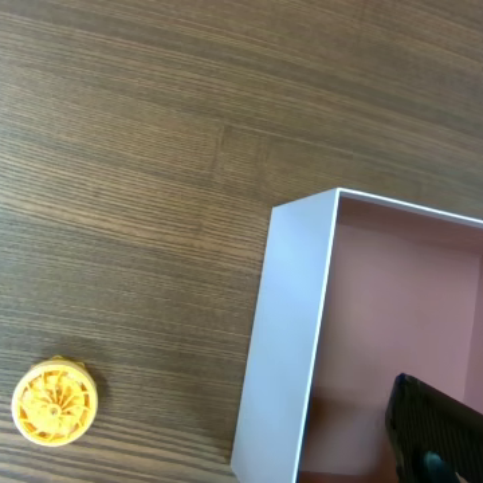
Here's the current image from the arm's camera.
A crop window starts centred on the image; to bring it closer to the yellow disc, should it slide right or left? Left
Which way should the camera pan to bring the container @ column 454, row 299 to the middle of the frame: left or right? Right
